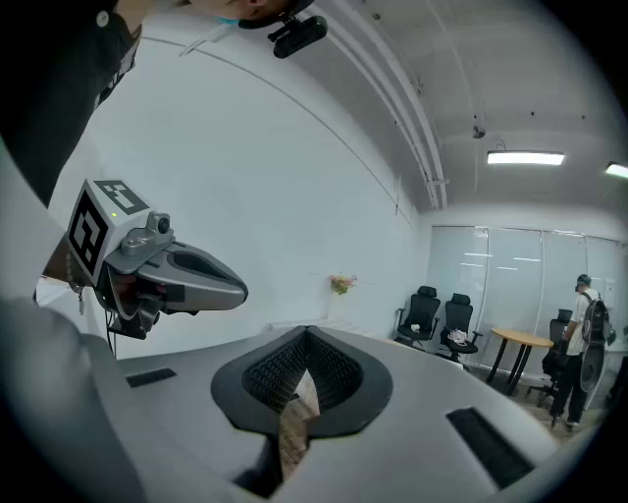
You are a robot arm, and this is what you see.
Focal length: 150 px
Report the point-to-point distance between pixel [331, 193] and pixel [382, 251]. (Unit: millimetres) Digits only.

946

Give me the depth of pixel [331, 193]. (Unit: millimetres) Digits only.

1002

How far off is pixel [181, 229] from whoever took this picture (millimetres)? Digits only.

494

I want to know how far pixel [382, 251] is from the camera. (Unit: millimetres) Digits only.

1558

